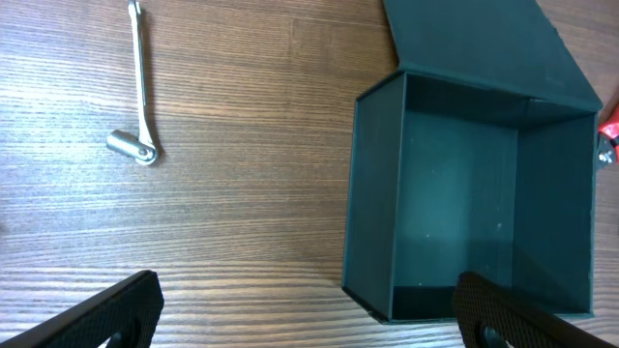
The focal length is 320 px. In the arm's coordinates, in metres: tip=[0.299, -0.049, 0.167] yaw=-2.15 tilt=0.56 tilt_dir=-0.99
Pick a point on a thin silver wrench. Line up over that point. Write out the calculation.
Thin silver wrench: pixel (133, 146)
Spot straight below the gripper: (257, 223)
Gap right in the image: about -0.095 m
Gap up in the image: about 0.062 m
Image right, in the arm's axes = (cos(yaw), sin(yaw)) = (cos(-2.15), sin(-2.15)) = (-0.547, -0.837)
Image up, in the arm's axes = (-sin(yaw), cos(yaw)) = (0.837, -0.547)
Move = gap right * image right + gap up * image up = -0.095 * (-0.547, -0.837) + 0.062 * (0.837, -0.547) = (0.104, 0.046) m
New position = tip + move = (0.299, -0.049) + (0.104, 0.046) = (0.403, -0.003) m
Length of the move = sqrt(0.104^2 + 0.046^2) = 0.114 m
Lined up to begin with (within 0.02 m)? 0.114 >= 0.02, so no
